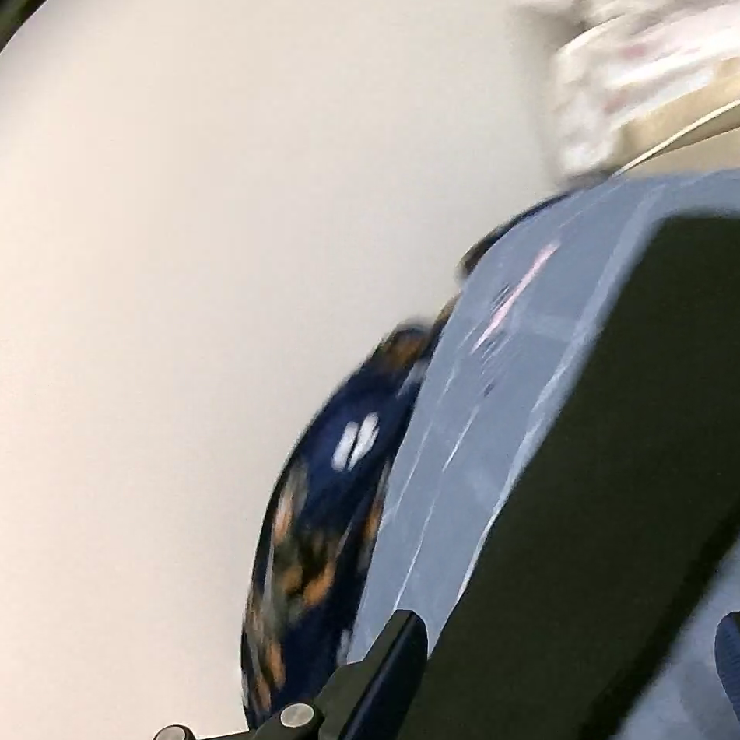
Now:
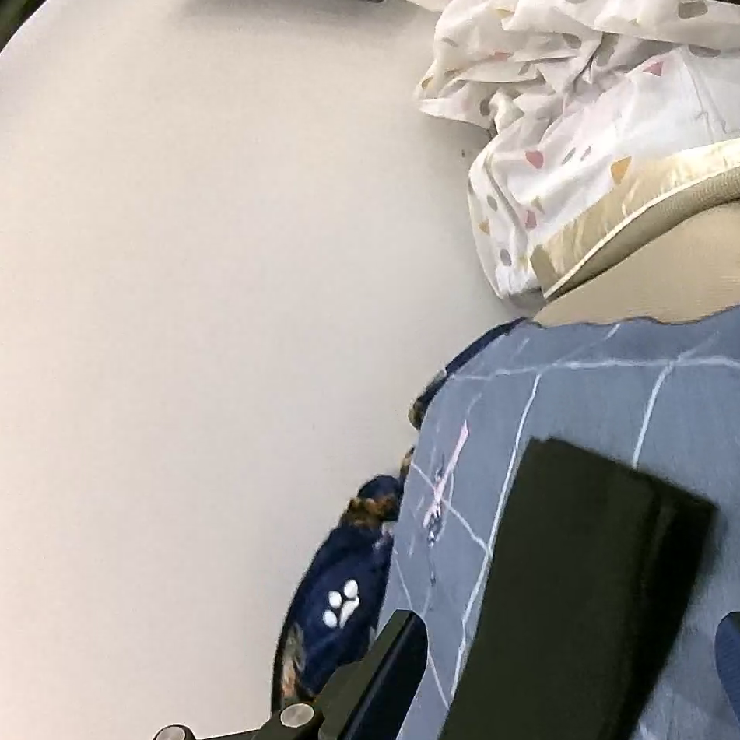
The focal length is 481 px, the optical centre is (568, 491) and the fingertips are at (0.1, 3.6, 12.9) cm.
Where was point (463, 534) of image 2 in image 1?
[536, 336]
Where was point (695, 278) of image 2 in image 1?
out of view
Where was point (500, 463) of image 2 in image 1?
[598, 265]
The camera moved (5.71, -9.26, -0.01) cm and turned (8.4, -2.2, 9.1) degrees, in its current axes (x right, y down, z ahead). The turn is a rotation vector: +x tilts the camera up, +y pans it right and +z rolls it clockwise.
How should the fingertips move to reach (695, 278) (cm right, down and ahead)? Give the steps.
In image 1: out of view, so can't triangulate
Depth by eye: about 27.5 cm
Right of the camera: about 8.0 cm
Down from the camera: about -13.5 cm
From the fingertips = (right, down, depth) - fingertips = (8.0, -13.5, 27.5) - (0.1, 3.6, 12.9) = (7.9, -17.1, 14.6) cm
Between the fingers? no
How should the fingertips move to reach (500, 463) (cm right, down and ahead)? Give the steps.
In image 1: (598, 265)
Lens distortion: too large to triangulate
Depth by eye: about 31.7 cm
Right of the camera = (x - centre x) * depth / focal length = (500 - 568) * 31.7 / 481 = -4.5 cm
Down from the camera = (y - centre y) * depth / focal length = (463 - 491) * 31.7 / 481 = -1.8 cm
From the fingertips = (right, down, depth) - fingertips = (-4.5, -1.8, 31.7) - (0.1, 3.6, 12.9) = (-4.6, -5.4, 18.8) cm
Between the fingers? no
